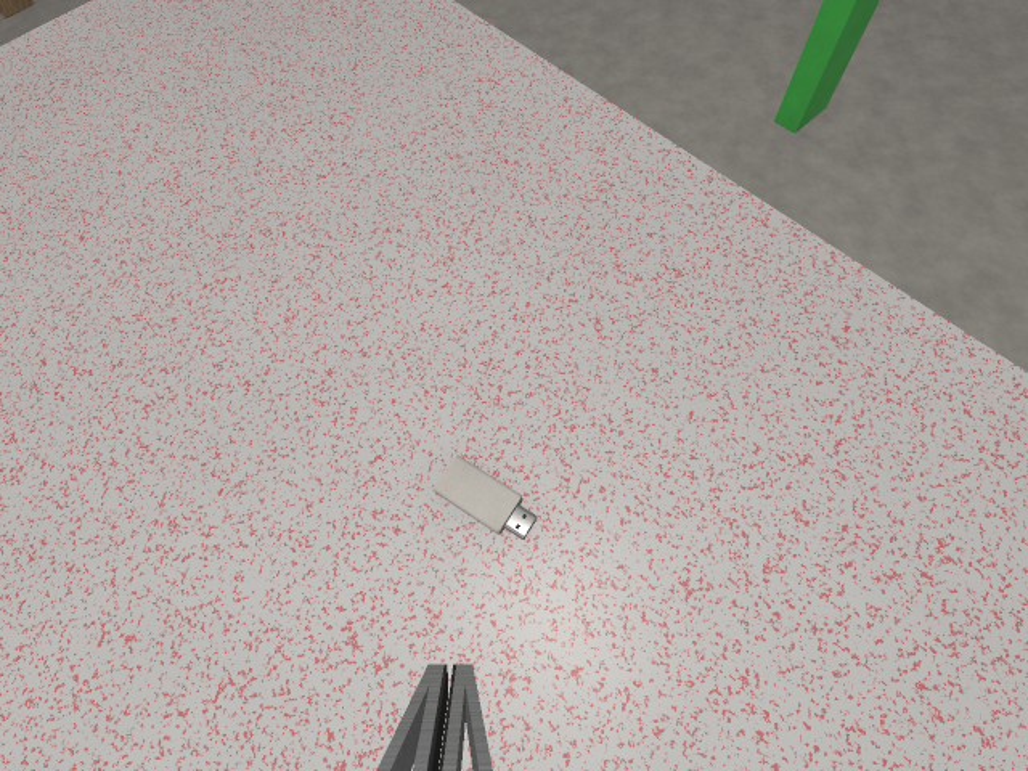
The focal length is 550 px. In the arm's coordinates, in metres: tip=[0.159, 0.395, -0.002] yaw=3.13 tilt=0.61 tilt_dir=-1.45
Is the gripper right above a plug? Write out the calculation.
Plug: pixel (484, 498)
Going straight down, the gripper lands at: (486, 668)
Offset right in the image ≈ -0.001 m
Offset up in the image ≈ 0.046 m
Image right, in the arm's axes = (cos(yaw), sin(yaw)) = (cos(3.13), sin(3.13)) = (-1.000, 0.012)
Image up, in the arm's axes = (-sin(yaw), cos(yaw)) = (-0.012, -1.000)
Move = offset right * image right + offset up * image up = -0.001 * (-1.000, 0.012) + 0.046 * (-0.012, -1.000) = (0.000, -0.046) m
New position = tip + move = (0.159, 0.395) + (0.000, -0.046) = (0.159, 0.349) m
Distance to move = sqrt(0.000^2 + (-0.046)^2) = 0.046 m
Lined up (within 0.02 m)? 0.046 >= 0.02, so no
